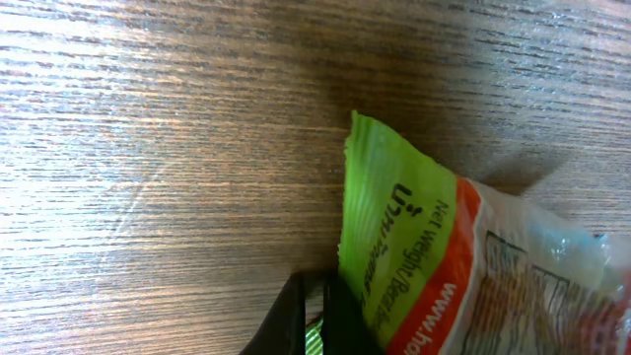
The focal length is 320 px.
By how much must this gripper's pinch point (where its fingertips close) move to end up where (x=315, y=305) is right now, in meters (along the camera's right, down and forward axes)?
(0.000, 0.007, 0.006)

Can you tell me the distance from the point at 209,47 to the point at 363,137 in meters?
0.037

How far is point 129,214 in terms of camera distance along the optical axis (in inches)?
2.89

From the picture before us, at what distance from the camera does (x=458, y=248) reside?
0.067 metres

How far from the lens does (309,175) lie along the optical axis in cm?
7.9

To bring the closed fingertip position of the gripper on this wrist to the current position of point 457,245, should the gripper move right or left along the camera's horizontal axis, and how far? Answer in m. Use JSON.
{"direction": "right", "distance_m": 0.031}

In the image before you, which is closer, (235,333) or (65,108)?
(65,108)

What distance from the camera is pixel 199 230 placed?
0.262ft

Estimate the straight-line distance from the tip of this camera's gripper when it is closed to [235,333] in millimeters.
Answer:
30

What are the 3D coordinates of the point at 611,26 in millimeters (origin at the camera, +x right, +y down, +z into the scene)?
(71, -37, 77)

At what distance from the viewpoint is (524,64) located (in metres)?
0.077

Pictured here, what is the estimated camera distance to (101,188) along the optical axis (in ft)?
0.226

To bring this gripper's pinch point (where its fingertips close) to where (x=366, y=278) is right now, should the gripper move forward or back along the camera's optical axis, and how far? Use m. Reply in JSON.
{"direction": "back", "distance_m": 0.024}

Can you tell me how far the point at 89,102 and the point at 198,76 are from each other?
0.021m

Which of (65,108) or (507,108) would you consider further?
(507,108)

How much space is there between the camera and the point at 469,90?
7.7cm

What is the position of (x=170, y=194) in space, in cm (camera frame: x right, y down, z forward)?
(-3.4, 0.4, 7.3)

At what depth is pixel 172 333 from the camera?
95 mm

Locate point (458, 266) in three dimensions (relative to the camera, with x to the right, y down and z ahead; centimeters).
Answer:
(3.0, 1.9, 6.7)

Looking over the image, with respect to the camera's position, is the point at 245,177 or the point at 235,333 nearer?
the point at 245,177

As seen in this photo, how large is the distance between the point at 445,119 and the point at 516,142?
25 millimetres

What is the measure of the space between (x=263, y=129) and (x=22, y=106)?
44 mm

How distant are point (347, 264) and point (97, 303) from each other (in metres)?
0.067

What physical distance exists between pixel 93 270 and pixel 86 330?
0.023 meters

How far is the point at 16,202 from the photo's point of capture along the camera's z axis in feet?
0.218
